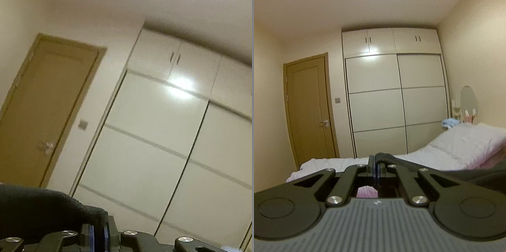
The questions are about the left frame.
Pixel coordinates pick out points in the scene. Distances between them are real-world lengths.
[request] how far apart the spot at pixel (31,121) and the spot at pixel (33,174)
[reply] about 0.54 m
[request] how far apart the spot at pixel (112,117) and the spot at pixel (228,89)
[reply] about 1.17 m
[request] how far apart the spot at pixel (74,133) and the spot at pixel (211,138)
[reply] about 1.29 m
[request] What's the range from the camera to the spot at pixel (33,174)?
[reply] about 2.30 m
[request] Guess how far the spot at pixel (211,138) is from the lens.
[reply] about 2.23 m
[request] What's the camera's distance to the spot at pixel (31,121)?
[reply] about 2.43 m
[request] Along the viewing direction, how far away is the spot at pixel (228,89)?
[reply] about 2.32 m
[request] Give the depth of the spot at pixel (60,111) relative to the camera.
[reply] about 2.44 m
